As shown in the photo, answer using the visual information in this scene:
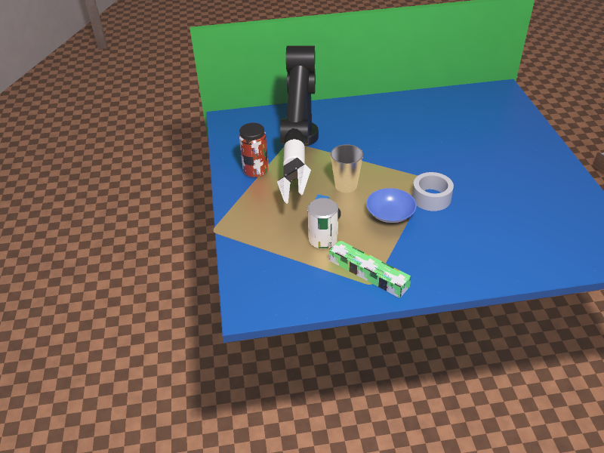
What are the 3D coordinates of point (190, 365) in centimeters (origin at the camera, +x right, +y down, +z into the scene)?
(-39.2, 48.8, 218.2)

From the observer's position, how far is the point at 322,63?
1.976 meters

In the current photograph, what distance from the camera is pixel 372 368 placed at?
2.149m

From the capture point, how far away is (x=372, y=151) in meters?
1.840

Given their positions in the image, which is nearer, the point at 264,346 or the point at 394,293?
the point at 394,293

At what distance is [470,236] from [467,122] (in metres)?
0.520

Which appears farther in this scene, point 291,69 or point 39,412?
point 39,412

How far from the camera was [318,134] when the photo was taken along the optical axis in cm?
187.8

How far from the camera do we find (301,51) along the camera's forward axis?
168.6 cm

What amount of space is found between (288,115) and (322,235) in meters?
0.402

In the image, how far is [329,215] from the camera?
1.472m

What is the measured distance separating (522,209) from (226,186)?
0.803m

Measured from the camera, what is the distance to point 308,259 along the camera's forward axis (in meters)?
1.519

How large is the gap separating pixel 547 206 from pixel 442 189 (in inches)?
10.84

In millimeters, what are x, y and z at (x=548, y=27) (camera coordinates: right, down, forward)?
(1595, -1287, 4009)

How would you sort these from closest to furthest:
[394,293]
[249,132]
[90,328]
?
[394,293], [249,132], [90,328]

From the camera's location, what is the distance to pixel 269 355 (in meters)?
2.200
